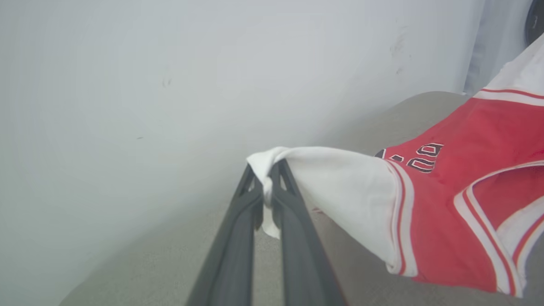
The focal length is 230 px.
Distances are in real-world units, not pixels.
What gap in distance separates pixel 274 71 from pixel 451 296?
535 mm

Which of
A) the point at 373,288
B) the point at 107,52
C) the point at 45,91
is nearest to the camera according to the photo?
the point at 373,288

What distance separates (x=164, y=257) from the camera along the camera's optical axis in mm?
402

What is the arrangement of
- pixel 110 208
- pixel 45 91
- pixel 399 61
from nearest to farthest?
pixel 45 91 → pixel 110 208 → pixel 399 61

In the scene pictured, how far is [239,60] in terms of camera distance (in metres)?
0.521

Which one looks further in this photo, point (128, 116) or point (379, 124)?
point (379, 124)

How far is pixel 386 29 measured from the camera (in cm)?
63.8

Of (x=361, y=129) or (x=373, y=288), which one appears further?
(x=361, y=129)

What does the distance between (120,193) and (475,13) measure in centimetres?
124.5

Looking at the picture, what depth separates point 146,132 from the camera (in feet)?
1.703

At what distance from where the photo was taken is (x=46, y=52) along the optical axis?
354 mm

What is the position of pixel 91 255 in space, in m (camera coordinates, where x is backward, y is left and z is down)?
(-0.437, 0.356, 0.204)

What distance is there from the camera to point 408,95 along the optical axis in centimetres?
81.4

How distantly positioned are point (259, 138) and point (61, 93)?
1.454 ft

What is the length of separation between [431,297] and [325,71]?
54.6 centimetres

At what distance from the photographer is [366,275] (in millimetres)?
308

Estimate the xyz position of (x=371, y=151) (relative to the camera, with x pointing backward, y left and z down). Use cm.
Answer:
(-48.9, -21.8, -0.2)

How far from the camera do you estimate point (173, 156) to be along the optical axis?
1.889 ft

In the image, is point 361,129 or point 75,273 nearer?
point 75,273

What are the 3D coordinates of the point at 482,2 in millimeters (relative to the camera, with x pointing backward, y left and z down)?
(-729, -756, -538)

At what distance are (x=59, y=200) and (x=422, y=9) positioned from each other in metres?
1.031

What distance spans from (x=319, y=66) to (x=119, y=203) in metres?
0.595

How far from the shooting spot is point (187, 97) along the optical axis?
0.515 m
